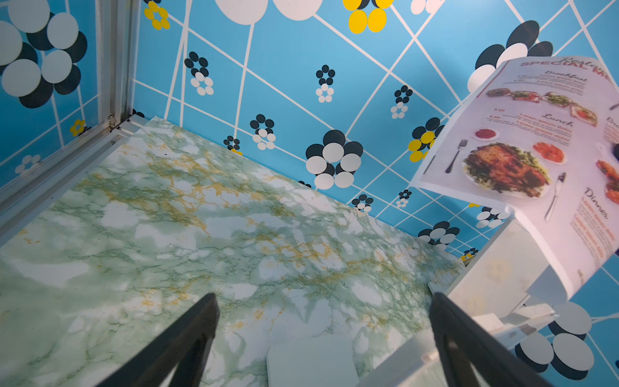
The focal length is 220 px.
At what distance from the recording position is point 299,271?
435 mm

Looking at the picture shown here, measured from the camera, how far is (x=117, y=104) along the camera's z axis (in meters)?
0.434

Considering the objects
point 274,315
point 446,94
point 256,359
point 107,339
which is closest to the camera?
point 107,339

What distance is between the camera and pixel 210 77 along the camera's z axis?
43.9 centimetres

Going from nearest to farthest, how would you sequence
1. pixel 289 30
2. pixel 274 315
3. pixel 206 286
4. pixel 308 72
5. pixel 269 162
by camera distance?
pixel 206 286 → pixel 274 315 → pixel 289 30 → pixel 308 72 → pixel 269 162

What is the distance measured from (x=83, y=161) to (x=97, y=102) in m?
0.119

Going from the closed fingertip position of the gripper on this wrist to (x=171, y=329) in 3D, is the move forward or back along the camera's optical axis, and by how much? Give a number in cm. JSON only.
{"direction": "back", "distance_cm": 2.5}

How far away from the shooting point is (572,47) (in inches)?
16.17

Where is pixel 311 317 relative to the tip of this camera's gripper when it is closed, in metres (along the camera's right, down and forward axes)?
(-0.015, 0.178, 0.294)

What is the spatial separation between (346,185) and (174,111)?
45.3 cm

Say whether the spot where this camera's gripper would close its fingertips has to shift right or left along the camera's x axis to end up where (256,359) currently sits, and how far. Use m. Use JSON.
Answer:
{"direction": "left", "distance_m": 0.090}

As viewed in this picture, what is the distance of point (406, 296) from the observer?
0.564 m

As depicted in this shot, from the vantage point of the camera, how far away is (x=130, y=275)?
0.285 m

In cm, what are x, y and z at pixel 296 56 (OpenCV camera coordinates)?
(-4.5, -22.7, 41.8)

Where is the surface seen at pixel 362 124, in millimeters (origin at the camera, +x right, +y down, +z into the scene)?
(101, -127, 508)

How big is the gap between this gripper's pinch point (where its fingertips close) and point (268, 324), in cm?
30.7

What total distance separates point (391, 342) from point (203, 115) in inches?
24.14

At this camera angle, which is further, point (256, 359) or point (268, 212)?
point (268, 212)

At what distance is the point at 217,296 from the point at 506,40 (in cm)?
65.3

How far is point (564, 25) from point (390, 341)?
0.650m

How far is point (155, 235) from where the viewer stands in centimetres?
33.0

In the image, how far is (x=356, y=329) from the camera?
16.73 inches

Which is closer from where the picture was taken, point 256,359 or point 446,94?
point 256,359

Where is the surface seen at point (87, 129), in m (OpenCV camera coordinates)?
(-0.439, -0.093, 0.408)

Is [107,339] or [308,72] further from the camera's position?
[308,72]

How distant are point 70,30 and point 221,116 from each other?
23.4 cm

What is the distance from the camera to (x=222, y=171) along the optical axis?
485mm
